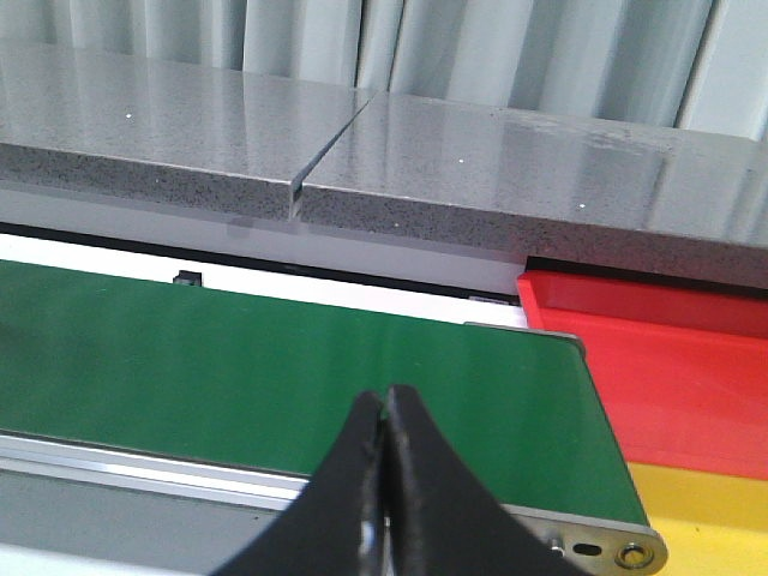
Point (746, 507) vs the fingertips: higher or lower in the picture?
lower
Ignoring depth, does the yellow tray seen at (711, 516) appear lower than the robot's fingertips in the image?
yes
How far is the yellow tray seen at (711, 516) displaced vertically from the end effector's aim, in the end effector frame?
18.0 cm down
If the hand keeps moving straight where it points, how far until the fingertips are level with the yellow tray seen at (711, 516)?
17.5 cm
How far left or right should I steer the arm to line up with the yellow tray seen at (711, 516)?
18.6 cm right
